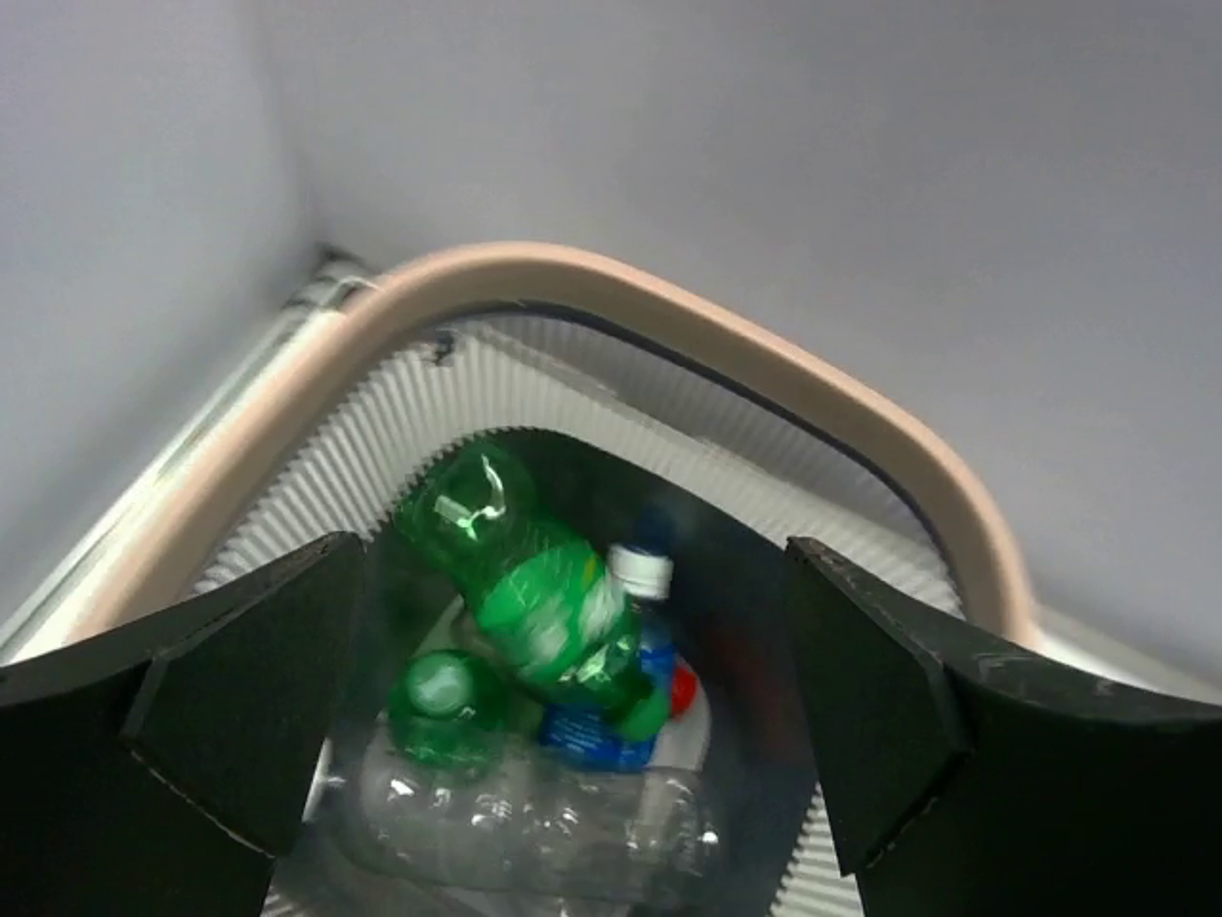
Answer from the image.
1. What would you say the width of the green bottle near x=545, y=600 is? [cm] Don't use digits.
seven centimetres
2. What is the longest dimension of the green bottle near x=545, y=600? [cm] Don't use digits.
eighteen centimetres
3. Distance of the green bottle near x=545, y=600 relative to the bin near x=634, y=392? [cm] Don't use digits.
eleven centimetres
